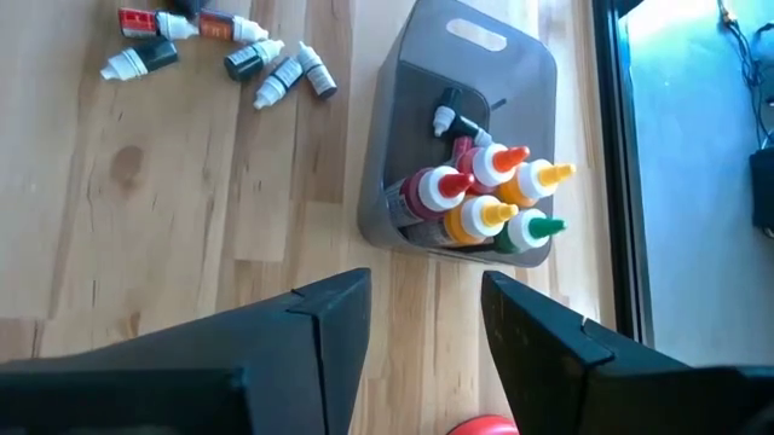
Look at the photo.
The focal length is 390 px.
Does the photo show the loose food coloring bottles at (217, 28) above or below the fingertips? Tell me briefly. The loose food coloring bottles at (217, 28) appears above the fingertips in the photo.
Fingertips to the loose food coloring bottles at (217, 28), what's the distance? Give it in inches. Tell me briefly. The loose food coloring bottles at (217, 28) sits 10.9 in from the gripper's fingertips.
